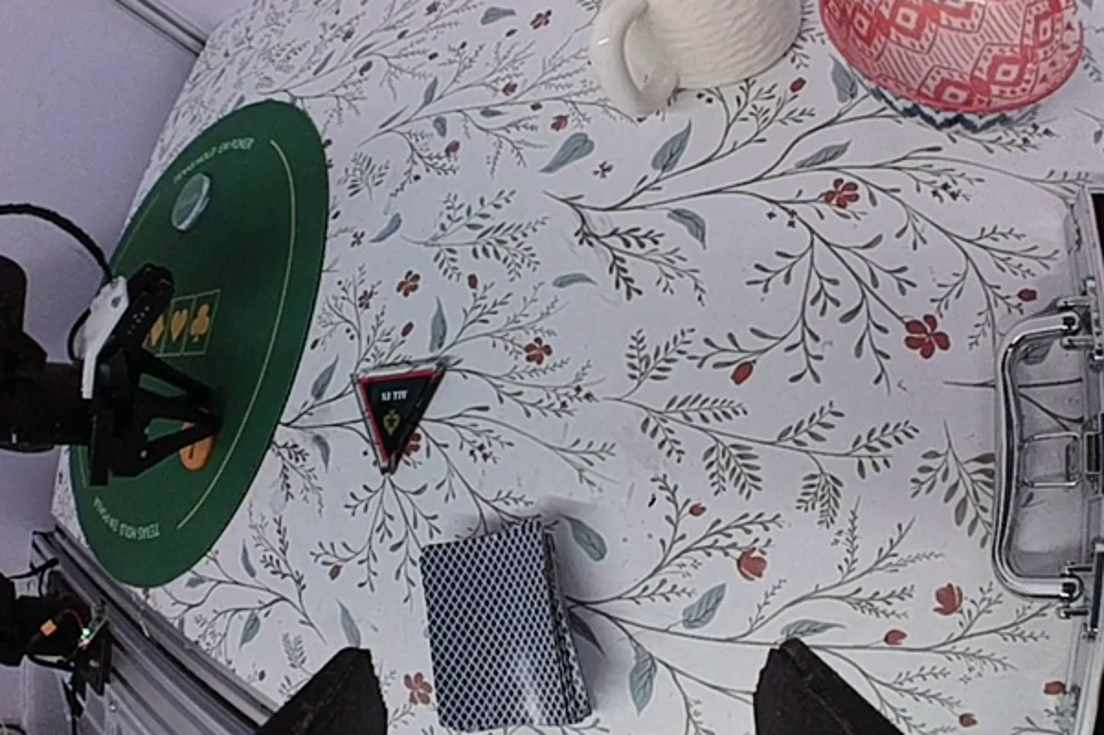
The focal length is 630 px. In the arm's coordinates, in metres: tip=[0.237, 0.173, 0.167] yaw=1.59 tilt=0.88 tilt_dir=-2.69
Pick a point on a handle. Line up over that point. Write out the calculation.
Handle: at (618, 22)
Going straight down, the gripper lands at: (754, 603)
Error right in the picture ≈ -0.012 m
Error up in the picture ≈ 0.239 m
Picture right, in the arm's axes = (cos(yaw), sin(yaw)) = (cos(1.59), sin(1.59)) = (-0.019, 1.000)
Picture up, in the arm's axes = (-sin(yaw), cos(yaw)) = (-1.000, -0.019)
Move = error right · picture right + error up · picture up = -0.012 · (-0.019, 1.000) + 0.239 · (-1.000, -0.019) = (-0.239, -0.017) m
Goal = tip + move = (0.237, 0.173) + (-0.239, -0.017) = (-0.002, 0.156) m
Length of the move = √((-0.239)² + (-0.017)²) = 0.240 m
Lined up to begin with (within 0.02 m)? 0.240 ≥ 0.02, so no
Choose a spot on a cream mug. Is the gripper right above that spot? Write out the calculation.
Cream mug: at (702, 11)
Going straight down, the gripper lands at: (754, 603)
Error right in the picture ≈ 0.024 m (measured parallel to the ground, though from here the point appears left of the landing spot)
Error up in the picture ≈ 0.248 m
Picture right, in the arm's axes = (cos(yaw), sin(yaw)) = (cos(1.59), sin(1.59)) = (-0.019, 1.000)
Picture up, in the arm's axes = (-sin(yaw), cos(yaw)) = (-1.000, -0.019)
Move = error right · picture right + error up · picture up = 0.024 · (-0.019, 1.000) + 0.248 · (-1.000, -0.019) = (-0.248, 0.019) m
Goal = tip + move = (0.237, 0.173) + (-0.248, 0.019) = (-0.011, 0.192) m
Length of the move = √((-0.248)² + 0.019²) = 0.249 m
Lined up (within 0.02 m)? 0.249 ≥ 0.02, so no
